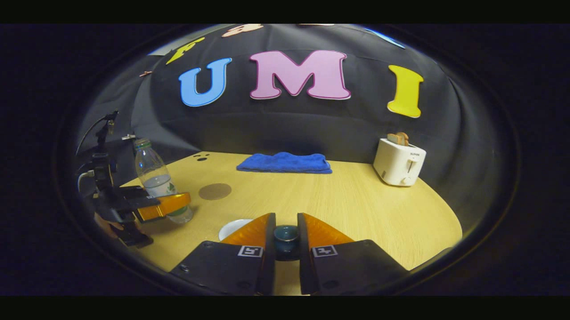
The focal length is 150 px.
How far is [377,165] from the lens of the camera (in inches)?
19.76

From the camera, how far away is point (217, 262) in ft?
0.167

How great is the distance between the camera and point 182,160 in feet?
2.075

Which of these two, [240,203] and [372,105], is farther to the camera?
[372,105]

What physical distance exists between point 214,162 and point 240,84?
0.412 metres

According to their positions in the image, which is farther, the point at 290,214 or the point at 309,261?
the point at 290,214

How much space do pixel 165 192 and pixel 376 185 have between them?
0.549m

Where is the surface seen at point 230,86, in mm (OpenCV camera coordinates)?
(-240, -379, 491)

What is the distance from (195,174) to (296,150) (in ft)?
1.441

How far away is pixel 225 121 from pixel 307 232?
0.638 m

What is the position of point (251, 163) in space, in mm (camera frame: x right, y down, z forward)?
(-134, 1, 548)

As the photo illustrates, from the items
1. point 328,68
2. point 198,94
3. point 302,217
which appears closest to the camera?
point 302,217

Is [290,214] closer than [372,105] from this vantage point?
Yes

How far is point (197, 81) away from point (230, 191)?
626mm

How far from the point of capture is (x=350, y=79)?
0.406 metres

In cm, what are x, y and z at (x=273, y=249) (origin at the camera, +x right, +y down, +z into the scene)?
(-0.8, 6.3, 7.6)

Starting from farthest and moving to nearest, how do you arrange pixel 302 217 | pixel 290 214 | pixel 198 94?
1. pixel 198 94
2. pixel 290 214
3. pixel 302 217

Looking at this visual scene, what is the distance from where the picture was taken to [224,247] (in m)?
0.067

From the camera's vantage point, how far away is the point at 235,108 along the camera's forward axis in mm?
547

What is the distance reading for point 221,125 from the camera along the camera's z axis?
60.6 cm

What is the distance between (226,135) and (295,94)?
0.387 m

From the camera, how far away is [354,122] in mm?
491

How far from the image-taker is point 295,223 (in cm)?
25.9
